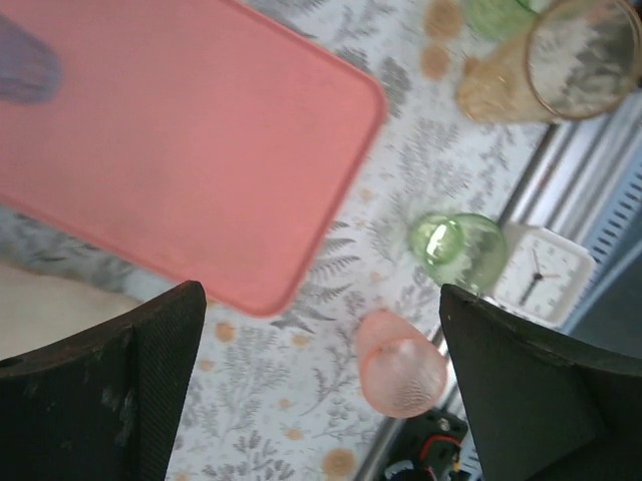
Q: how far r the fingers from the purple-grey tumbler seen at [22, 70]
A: roughly 33.9 cm
